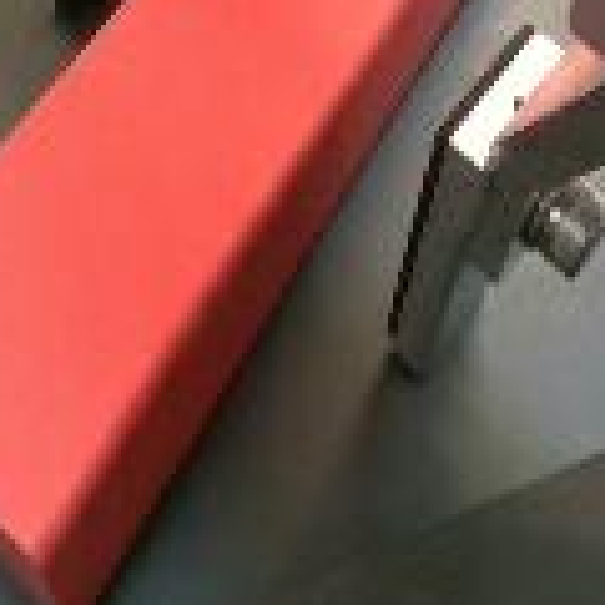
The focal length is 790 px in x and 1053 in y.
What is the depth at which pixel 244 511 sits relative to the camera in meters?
0.12

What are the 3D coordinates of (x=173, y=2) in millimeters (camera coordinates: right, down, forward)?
(-22, -38, 129)

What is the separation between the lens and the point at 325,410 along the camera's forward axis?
0.423ft

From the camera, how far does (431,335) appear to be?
4.86 inches

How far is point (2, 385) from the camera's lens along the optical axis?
9.8 centimetres

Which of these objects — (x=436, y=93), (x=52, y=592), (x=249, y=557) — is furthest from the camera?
(x=436, y=93)

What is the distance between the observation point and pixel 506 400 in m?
0.13

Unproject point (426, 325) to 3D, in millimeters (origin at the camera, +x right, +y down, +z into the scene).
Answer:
(18, 2, 123)

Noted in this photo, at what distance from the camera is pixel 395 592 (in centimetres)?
10.1

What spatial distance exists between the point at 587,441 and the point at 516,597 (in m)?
0.04

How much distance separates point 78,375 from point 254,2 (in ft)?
0.19

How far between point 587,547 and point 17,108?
116 mm

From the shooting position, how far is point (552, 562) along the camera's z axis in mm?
98

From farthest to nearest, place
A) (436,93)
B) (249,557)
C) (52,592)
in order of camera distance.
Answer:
(436,93)
(249,557)
(52,592)

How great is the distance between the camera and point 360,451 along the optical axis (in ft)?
0.41

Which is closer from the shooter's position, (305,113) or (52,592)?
(52,592)

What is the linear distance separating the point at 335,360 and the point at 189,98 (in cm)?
4.0

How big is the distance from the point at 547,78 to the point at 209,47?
2.05 inches

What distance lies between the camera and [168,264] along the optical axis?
108mm

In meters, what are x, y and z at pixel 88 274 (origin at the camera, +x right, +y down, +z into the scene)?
(-0.030, -0.003, 0.106)

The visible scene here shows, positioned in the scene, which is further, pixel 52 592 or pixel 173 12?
pixel 173 12

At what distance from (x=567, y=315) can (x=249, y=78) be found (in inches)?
2.43

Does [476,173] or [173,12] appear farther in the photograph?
[173,12]
